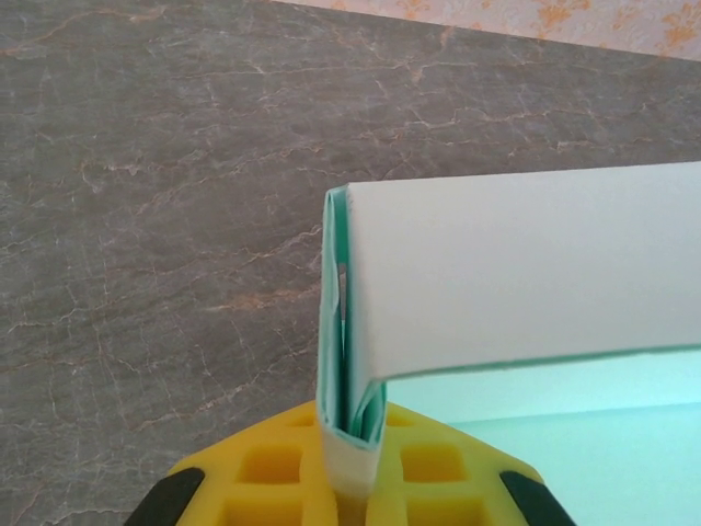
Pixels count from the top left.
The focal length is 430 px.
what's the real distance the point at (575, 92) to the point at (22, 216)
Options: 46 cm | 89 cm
46 cm

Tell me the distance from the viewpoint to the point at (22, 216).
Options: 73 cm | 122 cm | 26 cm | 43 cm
26 cm

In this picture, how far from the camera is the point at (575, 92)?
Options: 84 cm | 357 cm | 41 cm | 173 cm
41 cm

